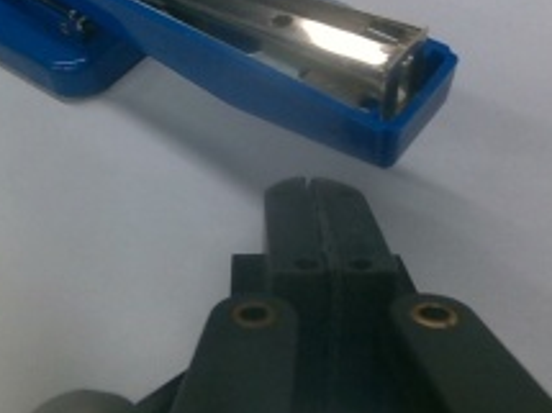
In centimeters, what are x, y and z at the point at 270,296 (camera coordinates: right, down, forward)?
(-0.1, 1.2, 7.5)

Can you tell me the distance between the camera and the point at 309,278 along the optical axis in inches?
3.06

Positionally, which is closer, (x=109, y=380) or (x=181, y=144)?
(x=109, y=380)

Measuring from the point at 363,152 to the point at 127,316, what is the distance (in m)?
0.059

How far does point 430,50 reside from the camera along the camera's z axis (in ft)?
0.323

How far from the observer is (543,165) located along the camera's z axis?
5.11 inches

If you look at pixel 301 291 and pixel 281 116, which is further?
pixel 281 116

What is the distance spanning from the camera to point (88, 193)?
13.2 cm

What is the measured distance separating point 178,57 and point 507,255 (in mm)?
82

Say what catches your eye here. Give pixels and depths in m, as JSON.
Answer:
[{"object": "stapler", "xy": [229, 47], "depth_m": 0.106}]

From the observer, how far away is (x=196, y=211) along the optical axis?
5.03 inches

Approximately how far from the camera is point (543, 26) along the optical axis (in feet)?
0.502

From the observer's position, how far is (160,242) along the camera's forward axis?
124 millimetres

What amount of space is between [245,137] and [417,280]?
54 millimetres

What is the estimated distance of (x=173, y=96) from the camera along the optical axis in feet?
0.480

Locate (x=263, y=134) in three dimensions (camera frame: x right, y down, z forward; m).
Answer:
(-0.003, -0.018, 0.138)

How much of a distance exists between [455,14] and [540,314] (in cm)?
8.8

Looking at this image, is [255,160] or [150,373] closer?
[150,373]
